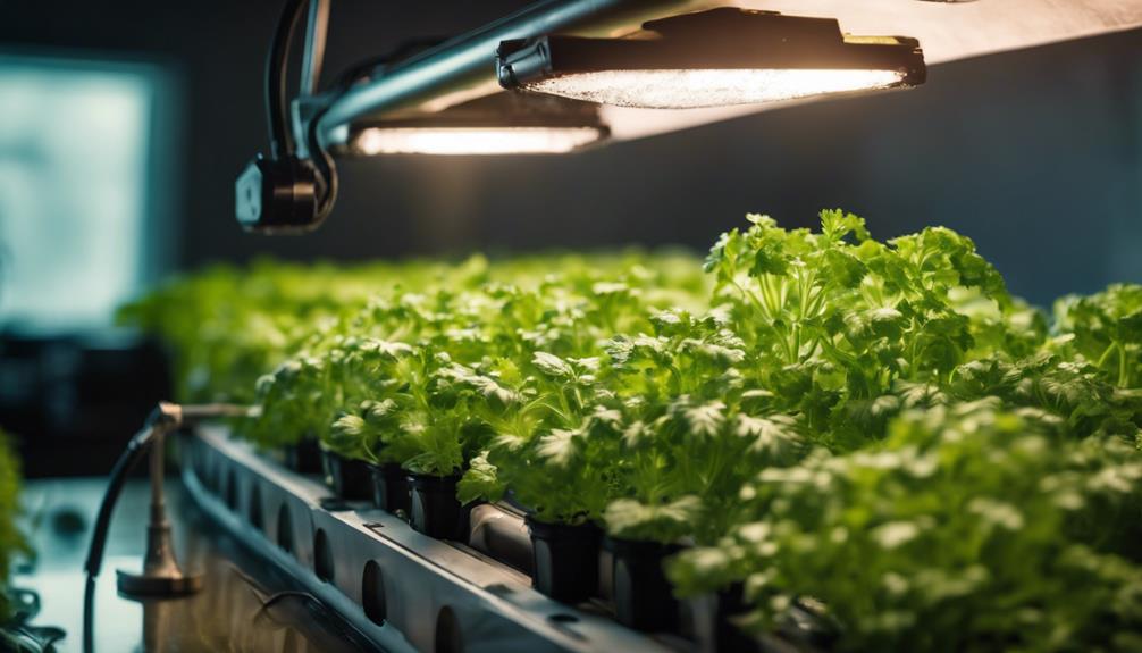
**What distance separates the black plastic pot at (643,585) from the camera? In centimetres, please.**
115.9 cm

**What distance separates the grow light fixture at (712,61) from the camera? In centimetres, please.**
117.7 cm

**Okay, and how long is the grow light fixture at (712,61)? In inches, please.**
11.3 in

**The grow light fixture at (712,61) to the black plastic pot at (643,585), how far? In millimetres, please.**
350 mm

